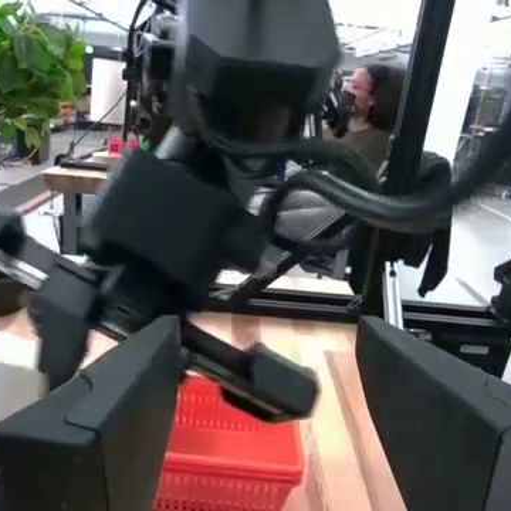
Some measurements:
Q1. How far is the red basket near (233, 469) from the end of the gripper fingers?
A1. 27.5 cm

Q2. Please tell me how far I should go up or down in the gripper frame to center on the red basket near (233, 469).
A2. 21.2 cm down

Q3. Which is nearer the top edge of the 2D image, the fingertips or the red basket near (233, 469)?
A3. the fingertips

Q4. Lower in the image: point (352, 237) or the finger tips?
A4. the finger tips

